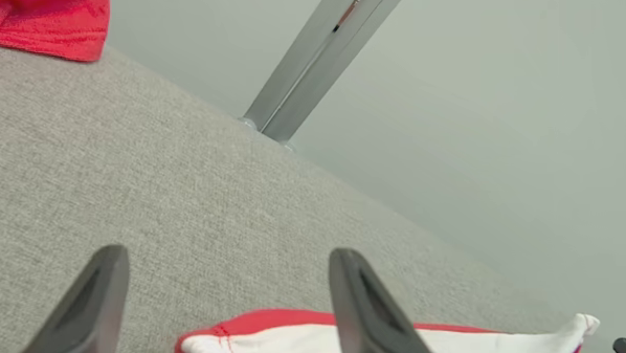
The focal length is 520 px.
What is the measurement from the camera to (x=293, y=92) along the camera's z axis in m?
0.69

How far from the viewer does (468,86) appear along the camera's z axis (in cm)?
70.5

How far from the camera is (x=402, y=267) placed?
34.0 centimetres

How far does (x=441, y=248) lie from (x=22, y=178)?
1.033 ft

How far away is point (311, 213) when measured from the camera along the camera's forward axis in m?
0.32

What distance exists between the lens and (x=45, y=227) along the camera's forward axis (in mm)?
179

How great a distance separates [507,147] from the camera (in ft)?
2.47

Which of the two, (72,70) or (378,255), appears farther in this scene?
(378,255)

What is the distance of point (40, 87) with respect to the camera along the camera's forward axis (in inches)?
9.61

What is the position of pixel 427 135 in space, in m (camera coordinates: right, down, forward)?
(0.149, -0.052, 0.737)

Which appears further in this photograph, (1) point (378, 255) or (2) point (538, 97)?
(2) point (538, 97)

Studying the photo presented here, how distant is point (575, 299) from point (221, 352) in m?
0.89

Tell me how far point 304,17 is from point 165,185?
0.45 meters

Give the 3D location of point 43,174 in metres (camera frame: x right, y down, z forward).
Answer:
(-0.111, -0.002, 0.199)

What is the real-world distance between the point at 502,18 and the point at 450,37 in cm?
5.8

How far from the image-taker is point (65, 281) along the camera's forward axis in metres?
0.17

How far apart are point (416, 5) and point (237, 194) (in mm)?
450

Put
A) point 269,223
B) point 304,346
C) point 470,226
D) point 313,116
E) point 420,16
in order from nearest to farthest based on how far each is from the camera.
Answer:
point 304,346, point 269,223, point 420,16, point 313,116, point 470,226

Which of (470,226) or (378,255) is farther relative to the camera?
(470,226)

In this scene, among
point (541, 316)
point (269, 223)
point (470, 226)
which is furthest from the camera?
point (470, 226)

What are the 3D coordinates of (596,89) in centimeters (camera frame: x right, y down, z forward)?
(34.4, -10.4, 72.1)

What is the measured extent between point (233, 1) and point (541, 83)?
39.3cm

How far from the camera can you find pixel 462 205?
801mm
